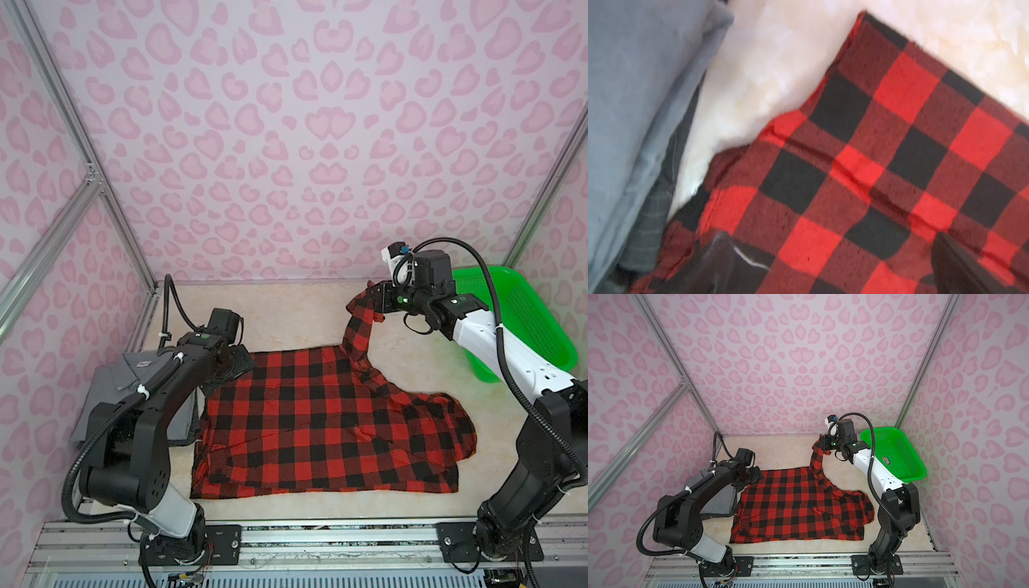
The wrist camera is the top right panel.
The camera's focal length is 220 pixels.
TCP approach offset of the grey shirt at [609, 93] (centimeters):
3.4
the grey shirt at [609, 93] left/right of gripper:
left
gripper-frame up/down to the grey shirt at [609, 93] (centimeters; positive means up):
+5.3
